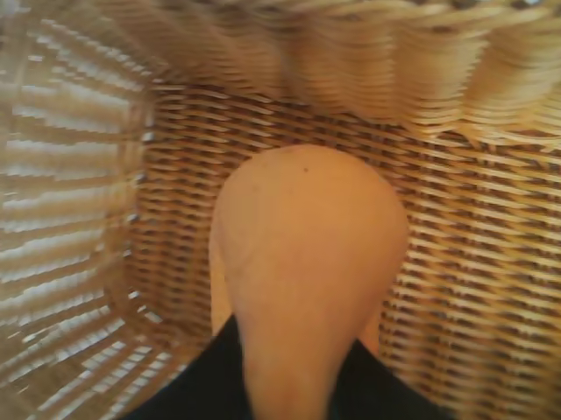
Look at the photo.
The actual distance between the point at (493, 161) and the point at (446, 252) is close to 0.04 m.
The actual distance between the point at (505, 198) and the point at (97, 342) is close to 0.19 m.
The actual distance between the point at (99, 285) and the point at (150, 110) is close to 0.09 m.
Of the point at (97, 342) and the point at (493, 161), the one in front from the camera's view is the point at (493, 161).
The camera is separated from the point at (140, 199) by 0.23 m.
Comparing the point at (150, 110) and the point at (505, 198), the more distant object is the point at (150, 110).
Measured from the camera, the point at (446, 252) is 0.18 m away.
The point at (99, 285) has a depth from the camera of 0.23 m.
